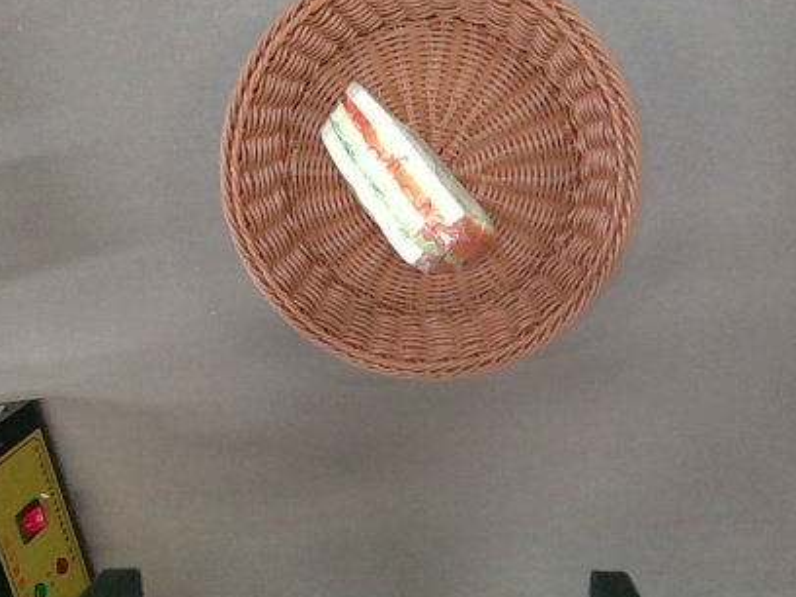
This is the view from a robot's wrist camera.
If the camera pans steadily, which direction, right or left, keeps the basket located at column 270, row 279 in view the longest?
left
If the basket located at column 270, row 279 were knocked straight sideways toward the closer of the photo's left and right edges, which edge would it head for, left or right?
left
